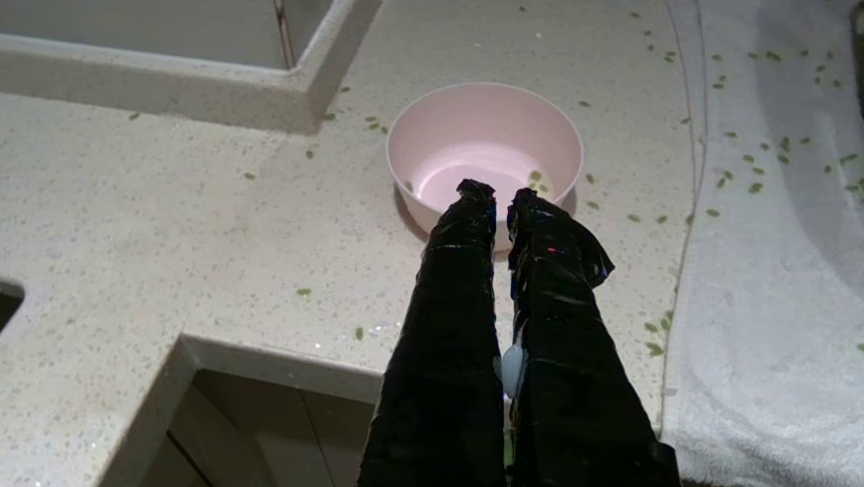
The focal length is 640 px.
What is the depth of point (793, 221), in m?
0.422
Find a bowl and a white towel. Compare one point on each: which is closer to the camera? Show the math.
Bowl: pixel (483, 132), depth ≈ 45.2 cm
White towel: pixel (853, 409), depth ≈ 33.5 cm
Compare the depths: 33.5 < 45.2
Closer: white towel
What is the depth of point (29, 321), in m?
0.370
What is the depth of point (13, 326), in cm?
36.8
